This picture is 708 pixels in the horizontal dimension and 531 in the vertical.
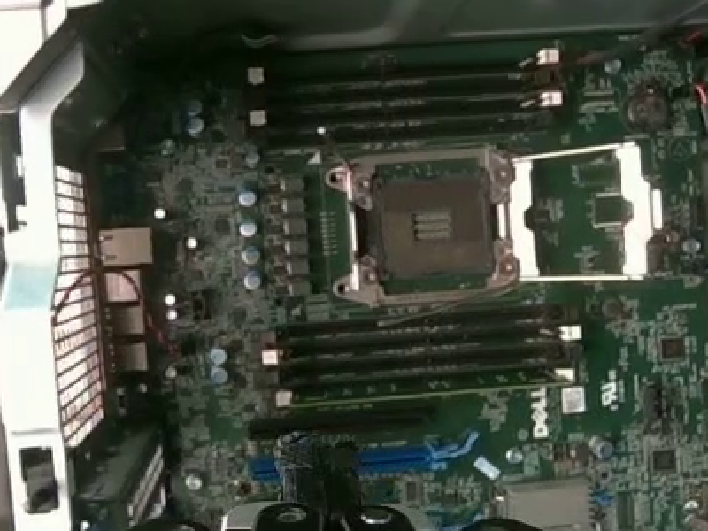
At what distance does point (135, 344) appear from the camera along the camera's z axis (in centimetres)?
32.8

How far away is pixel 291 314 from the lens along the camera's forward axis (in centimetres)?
35.2

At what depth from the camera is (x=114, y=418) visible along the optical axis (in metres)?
0.31

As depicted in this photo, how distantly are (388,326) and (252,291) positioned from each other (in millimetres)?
71

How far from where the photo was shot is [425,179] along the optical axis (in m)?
0.36

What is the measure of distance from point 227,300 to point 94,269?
0.07m

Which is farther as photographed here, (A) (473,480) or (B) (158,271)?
(A) (473,480)

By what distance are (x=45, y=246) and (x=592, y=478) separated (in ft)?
0.98

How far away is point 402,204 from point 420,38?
83 millimetres

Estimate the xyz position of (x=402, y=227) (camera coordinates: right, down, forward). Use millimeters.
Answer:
(24, -19, 356)

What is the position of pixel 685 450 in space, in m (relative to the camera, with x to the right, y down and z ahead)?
(0.172, 0.097, 0.382)

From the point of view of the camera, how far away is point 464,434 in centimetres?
36.5

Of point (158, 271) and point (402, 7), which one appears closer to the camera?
point (402, 7)

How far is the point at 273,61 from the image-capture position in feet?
1.13

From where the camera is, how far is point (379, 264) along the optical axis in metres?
0.35

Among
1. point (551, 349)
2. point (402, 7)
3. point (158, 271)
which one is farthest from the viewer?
point (551, 349)

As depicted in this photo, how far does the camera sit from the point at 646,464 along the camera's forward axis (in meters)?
0.38

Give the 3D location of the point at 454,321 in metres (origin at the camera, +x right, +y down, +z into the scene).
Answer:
(0.050, 0.028, 0.361)

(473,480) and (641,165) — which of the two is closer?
(641,165)

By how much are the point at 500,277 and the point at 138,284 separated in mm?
179

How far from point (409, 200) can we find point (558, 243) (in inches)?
3.15

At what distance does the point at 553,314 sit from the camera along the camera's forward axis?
0.36m

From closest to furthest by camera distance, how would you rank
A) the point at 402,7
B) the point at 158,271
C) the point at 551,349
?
the point at 402,7 → the point at 158,271 → the point at 551,349
